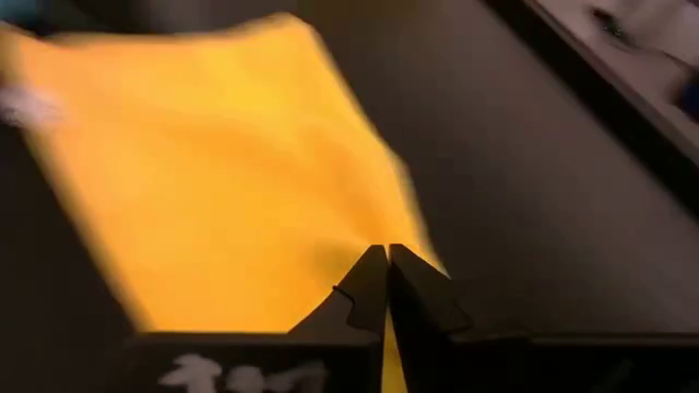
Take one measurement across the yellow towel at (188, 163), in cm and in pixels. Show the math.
True span: about 18.7 cm
Edge pixels: (72, 216), (348, 92)
Span in the image = sqrt((348 - 72)^2 + (216 - 92)^2) = 303 px
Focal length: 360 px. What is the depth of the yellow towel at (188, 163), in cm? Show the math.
Distance from the camera = focal length * true span / span in the image = 360 * 18.7 / 303 = 22.2 cm
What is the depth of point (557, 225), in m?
0.237
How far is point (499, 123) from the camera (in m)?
0.280
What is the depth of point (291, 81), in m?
0.258
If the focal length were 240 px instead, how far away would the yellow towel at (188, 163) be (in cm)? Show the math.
Distance from the camera = focal length * true span / span in the image = 240 * 18.7 / 303 = 14.8 cm
